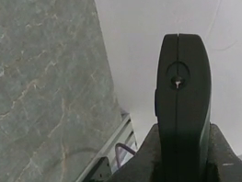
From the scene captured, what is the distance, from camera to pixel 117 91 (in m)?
0.831

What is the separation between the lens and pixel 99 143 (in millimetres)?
663

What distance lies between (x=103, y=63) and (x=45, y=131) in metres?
0.282

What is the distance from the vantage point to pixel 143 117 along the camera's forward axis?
2.765 ft

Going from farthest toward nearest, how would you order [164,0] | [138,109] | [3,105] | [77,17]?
[138,109]
[164,0]
[77,17]
[3,105]

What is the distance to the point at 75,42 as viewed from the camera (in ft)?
2.065

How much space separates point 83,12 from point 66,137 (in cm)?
25.2

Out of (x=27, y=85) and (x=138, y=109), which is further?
(x=138, y=109)

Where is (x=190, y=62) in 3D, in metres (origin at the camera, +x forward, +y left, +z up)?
(0.089, -0.017, 0.007)

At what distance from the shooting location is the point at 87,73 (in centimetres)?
66.3

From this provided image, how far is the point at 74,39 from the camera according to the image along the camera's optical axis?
627 mm

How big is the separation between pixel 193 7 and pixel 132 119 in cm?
29.2

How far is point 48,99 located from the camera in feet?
1.684

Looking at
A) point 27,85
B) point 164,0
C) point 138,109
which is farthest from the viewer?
point 138,109

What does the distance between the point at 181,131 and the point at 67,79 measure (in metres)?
0.507

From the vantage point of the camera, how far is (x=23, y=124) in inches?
17.63

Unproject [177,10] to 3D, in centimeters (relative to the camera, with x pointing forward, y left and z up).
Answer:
(75.5, -11.8, 17.1)

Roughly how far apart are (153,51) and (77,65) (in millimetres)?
226

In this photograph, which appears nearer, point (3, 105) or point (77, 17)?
point (3, 105)

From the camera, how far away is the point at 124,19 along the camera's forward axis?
0.782 m

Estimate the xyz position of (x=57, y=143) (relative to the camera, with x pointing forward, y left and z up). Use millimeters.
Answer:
(516, 84, -72)

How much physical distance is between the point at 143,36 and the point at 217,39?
0.161m

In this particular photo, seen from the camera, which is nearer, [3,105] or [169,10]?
[3,105]
